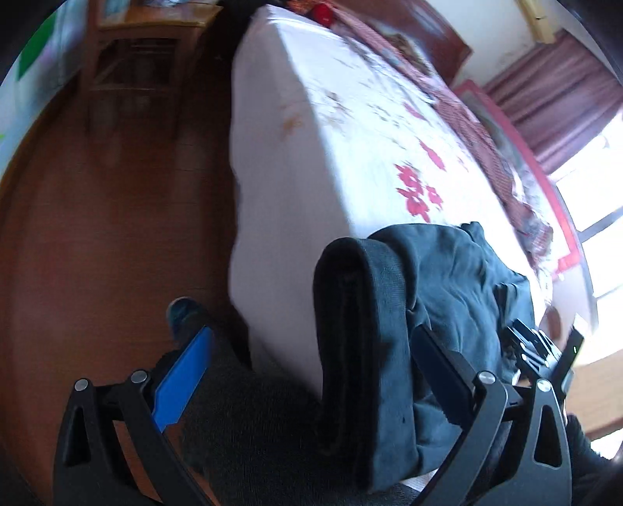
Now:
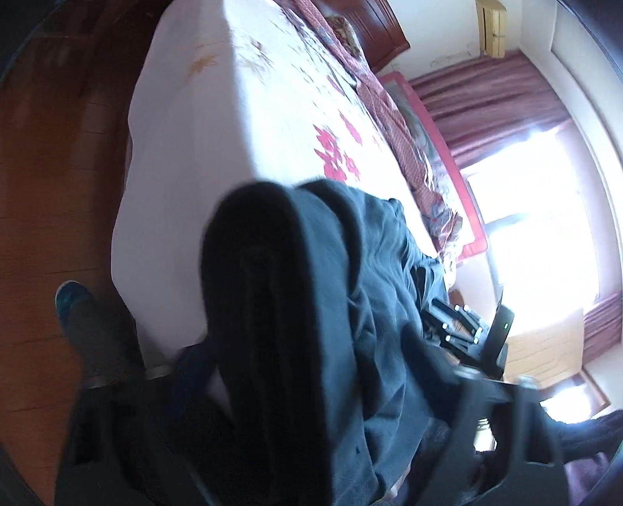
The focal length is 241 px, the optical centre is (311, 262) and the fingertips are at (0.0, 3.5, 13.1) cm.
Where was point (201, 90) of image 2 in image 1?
[296, 151]
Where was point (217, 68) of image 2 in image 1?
[304, 129]
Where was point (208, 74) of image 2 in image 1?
[298, 136]
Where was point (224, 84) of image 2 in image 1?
[313, 146]
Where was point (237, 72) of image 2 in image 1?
[321, 132]
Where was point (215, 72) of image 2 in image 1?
[303, 134]
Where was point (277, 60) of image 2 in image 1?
[352, 106]
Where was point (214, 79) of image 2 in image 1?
[304, 141]
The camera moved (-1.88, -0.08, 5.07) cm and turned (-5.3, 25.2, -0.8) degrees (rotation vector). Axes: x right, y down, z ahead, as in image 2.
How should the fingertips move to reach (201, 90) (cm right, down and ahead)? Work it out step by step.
Match in image 1: (296, 151)
Lens distortion: too large to triangulate
Depth by eye ≈ 11.7 cm
Right of the camera ≈ -7.3 cm
Down from the camera ≈ -11.4 cm
Offset = (right, down, depth) − fingertips = (-7.3, -11.4, 11.7) − (0.0, 3.5, 13.1) = (-7.3, -14.9, -1.4) cm
Between the fingers? no
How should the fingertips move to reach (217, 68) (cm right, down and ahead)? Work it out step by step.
Match in image 1: (304, 129)
Lens distortion: too large to triangulate
Depth by eye ≈ 11.4 cm
Right of the camera ≈ -6.4 cm
Down from the camera ≈ -13.2 cm
Offset = (right, down, depth) − fingertips = (-6.4, -13.2, 11.4) − (0.0, 3.5, 13.1) = (-6.4, -16.7, -1.7) cm
Between the fingers? no
